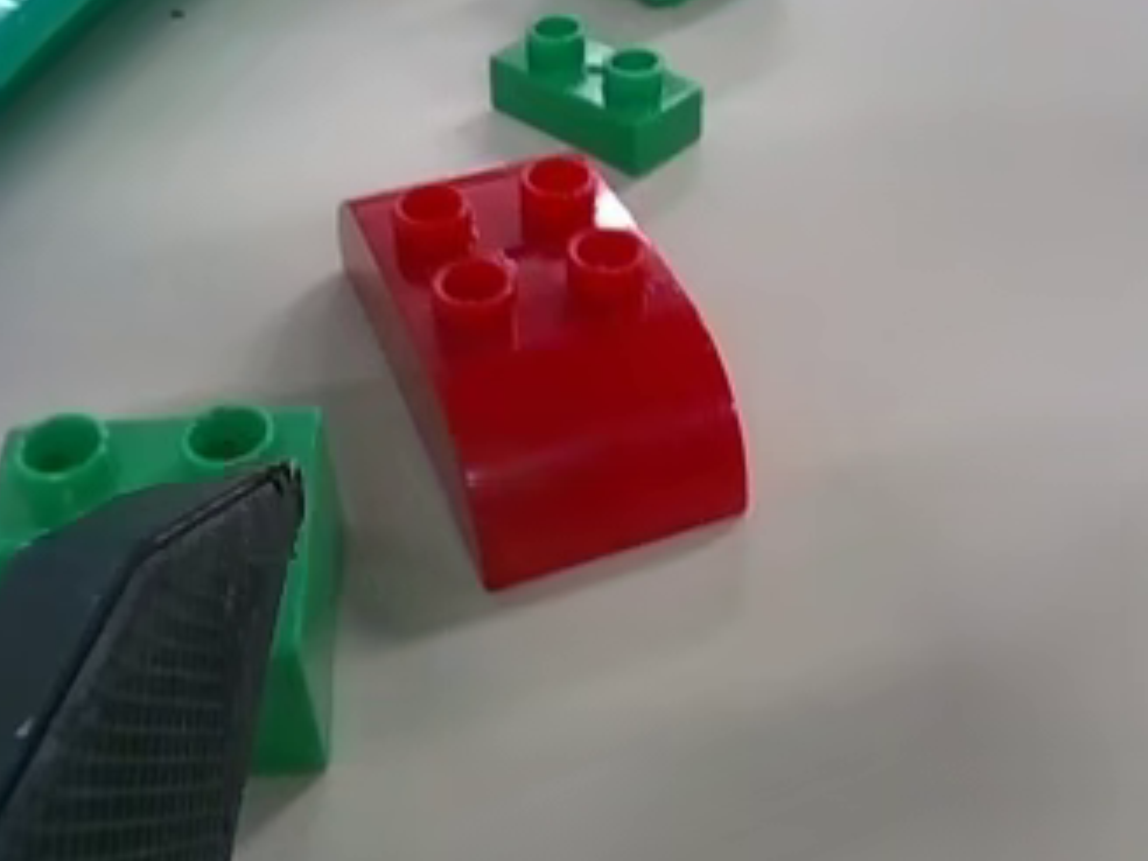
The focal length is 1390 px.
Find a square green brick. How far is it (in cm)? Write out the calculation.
Location: (596, 96)
Edge pixels: (511, 49), (693, 138)
Size in the image = sqrt((693 - 511)^2 + (138 - 49)^2) = 203 px
True size ≈ 3.2 cm
Distance from the camera = focal length * true size / size in the image = 1390 * 3.2 / 203 = 21.9 cm
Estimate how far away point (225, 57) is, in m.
0.227
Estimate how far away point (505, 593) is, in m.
0.147
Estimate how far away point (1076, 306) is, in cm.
18.1
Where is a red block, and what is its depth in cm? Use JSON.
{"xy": [551, 355], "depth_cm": 14.7}
